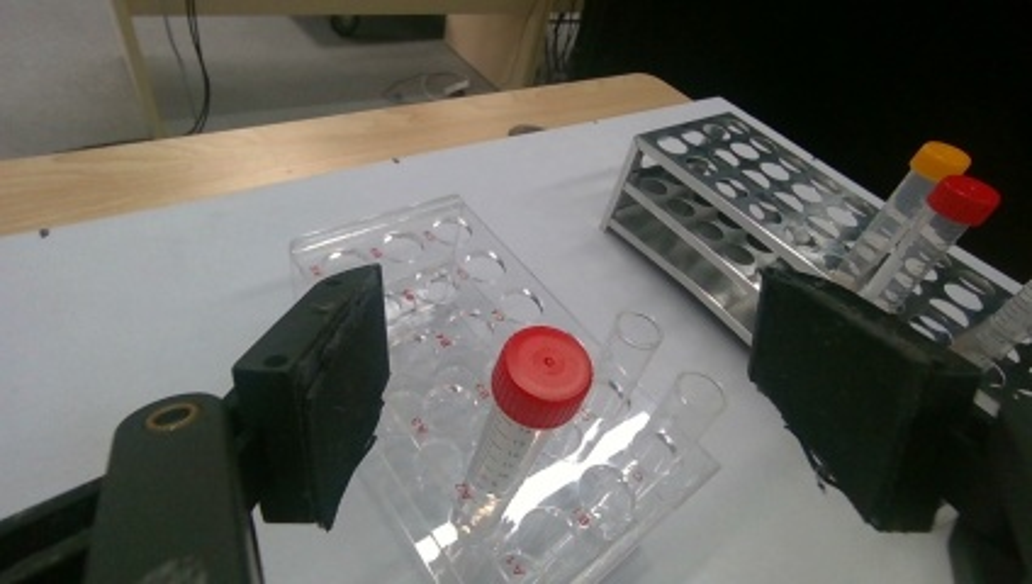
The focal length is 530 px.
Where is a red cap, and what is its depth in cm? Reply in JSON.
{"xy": [543, 368], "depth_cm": 11.3}
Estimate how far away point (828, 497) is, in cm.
25.5
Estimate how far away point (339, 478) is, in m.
0.073
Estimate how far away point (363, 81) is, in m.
1.872
